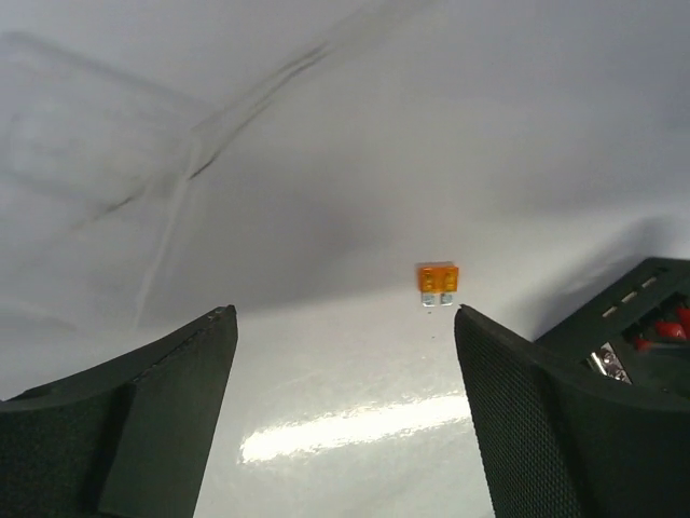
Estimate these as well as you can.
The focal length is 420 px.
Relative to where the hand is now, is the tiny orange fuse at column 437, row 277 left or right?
right

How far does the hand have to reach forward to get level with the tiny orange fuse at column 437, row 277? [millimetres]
40 millimeters

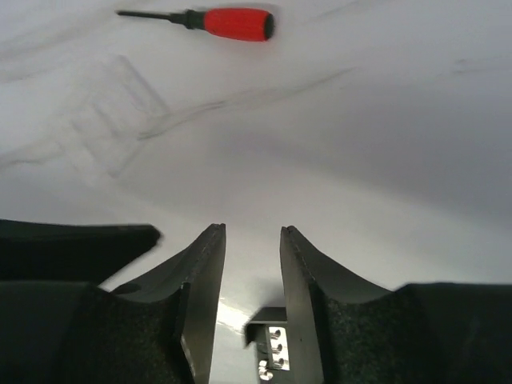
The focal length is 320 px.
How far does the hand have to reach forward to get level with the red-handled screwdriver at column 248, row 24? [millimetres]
170 millimeters

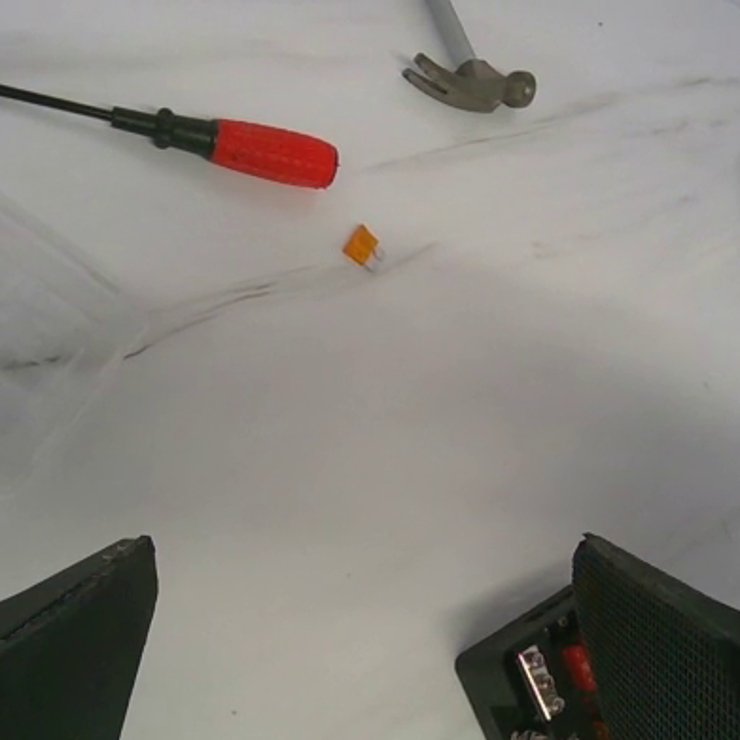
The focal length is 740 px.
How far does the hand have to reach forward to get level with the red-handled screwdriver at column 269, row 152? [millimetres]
227 millimeters

